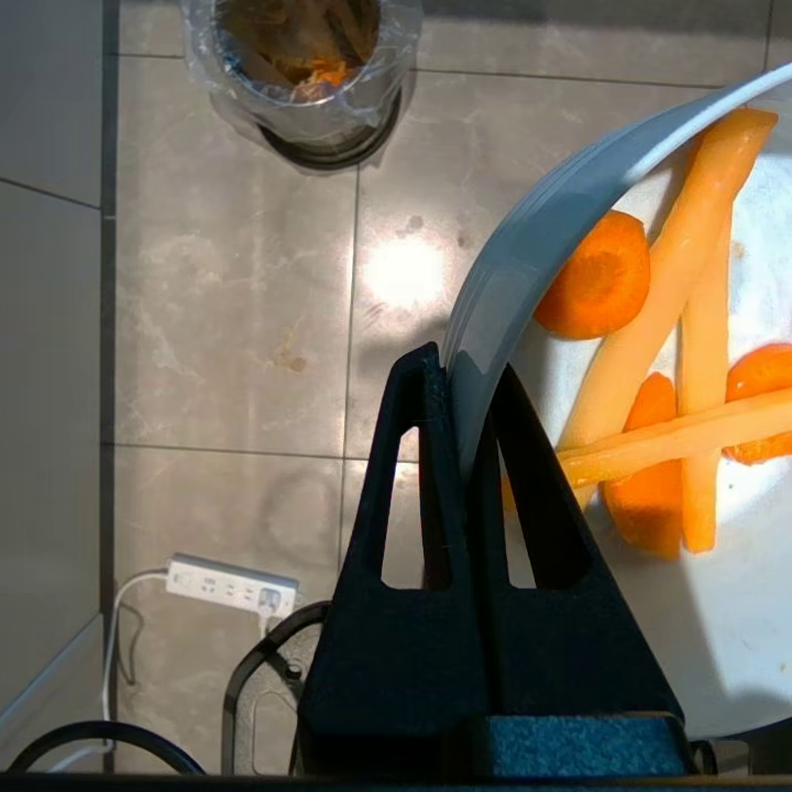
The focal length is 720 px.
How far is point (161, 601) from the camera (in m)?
1.191
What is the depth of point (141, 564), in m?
1.183
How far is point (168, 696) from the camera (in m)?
1.219
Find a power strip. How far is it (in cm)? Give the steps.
Position in the image: (259, 592)
Edge pixels: (169, 572), (295, 600)
Span in the image = √((295 − 169)² + (600 − 572)²) = 129 px
Actual span ≈ 21.0 cm
Depth = focal length × actual span / span in the image = 720 × 21.0 / 129 = 117.2 cm
